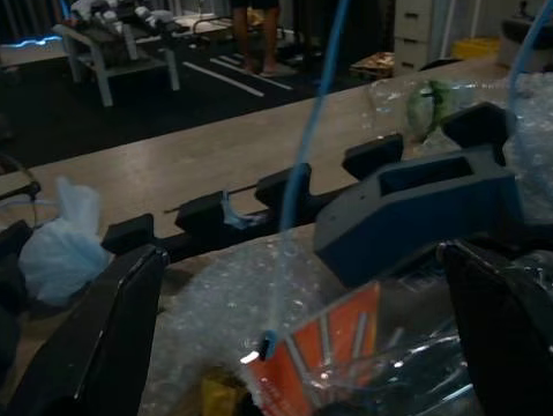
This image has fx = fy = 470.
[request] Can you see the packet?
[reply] Yes
